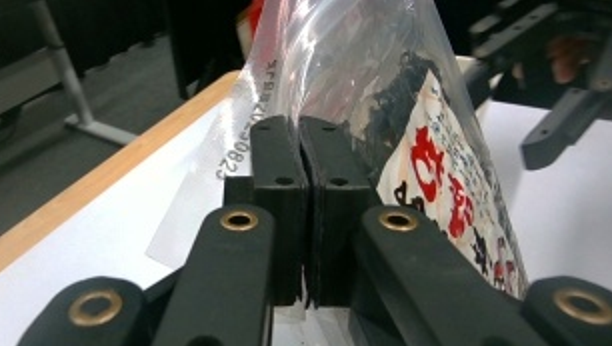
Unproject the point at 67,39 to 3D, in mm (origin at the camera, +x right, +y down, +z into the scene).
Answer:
(-1244, -699, 2143)

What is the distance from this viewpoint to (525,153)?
22.5cm

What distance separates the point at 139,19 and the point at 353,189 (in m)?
2.793

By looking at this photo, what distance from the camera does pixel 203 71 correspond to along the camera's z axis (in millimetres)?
1620

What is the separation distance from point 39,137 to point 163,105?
22.58 inches

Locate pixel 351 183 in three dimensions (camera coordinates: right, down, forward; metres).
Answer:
(0.008, 0.002, 0.085)

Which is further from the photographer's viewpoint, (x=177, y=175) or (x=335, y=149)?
(x=177, y=175)

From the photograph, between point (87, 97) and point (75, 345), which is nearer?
point (75, 345)

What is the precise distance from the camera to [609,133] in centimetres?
52.4

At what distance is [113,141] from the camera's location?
1769 millimetres

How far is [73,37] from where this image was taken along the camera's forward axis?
2.172 meters

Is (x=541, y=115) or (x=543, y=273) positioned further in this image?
(x=541, y=115)

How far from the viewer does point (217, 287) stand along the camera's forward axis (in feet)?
0.198

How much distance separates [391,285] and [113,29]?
8.860ft

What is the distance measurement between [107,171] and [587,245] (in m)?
0.522

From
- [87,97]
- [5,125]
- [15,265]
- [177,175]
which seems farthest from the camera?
[87,97]

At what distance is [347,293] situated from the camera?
0.292 ft

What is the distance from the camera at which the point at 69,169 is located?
165.5 centimetres

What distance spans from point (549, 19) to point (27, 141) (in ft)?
6.898

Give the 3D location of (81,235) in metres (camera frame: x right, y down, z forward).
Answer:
(-0.234, 0.065, 0.430)

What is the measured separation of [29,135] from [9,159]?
187 mm

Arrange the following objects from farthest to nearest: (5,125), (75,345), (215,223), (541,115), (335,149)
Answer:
(5,125) → (541,115) → (335,149) → (215,223) → (75,345)

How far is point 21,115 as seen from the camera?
201.5 cm
